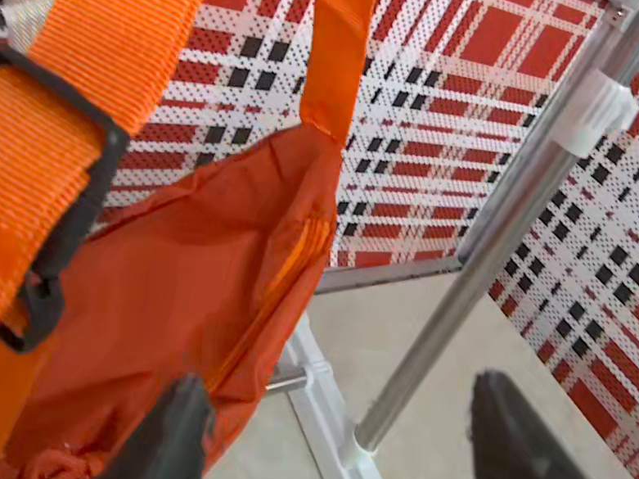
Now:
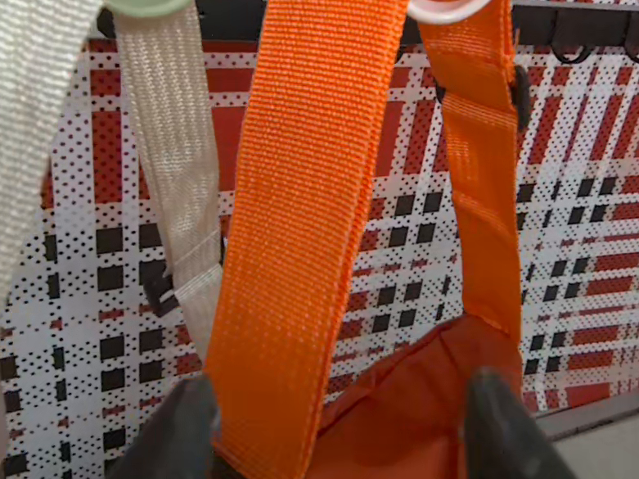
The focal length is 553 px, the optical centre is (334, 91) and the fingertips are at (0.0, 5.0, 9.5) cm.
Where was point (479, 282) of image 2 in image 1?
[320, 84]
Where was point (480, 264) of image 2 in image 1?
[327, 63]
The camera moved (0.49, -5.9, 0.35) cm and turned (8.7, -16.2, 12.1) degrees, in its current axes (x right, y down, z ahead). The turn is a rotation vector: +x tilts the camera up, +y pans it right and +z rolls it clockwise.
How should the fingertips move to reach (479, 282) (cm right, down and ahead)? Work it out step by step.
In image 1: (320, 84)
Lens distortion: small, but non-square pixels can throw off triangulation
Estimated depth ≈ 28.8 cm
Right of the camera ≈ 7.5 cm
Down from the camera ≈ 9.3 cm
From the fingertips = (right, down, depth) - fingertips = (7.5, 9.3, 28.8) - (0.0, 5.0, 9.5) = (7.5, 4.3, 19.3) cm
Would closing now pinch that exact spot? no
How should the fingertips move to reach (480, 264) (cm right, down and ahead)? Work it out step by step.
In image 1: (327, 63)
Lens distortion: small, but non-square pixels can throw off triangulation
Estimated depth ≈ 27.8 cm
Right of the camera ≈ 7.4 cm
Down from the camera ≈ 8.1 cm
From the fingertips = (right, down, depth) - fingertips = (7.4, 8.1, 27.8) - (0.0, 5.0, 9.5) = (7.4, 3.1, 18.3) cm
Would closing now pinch that exact spot? no
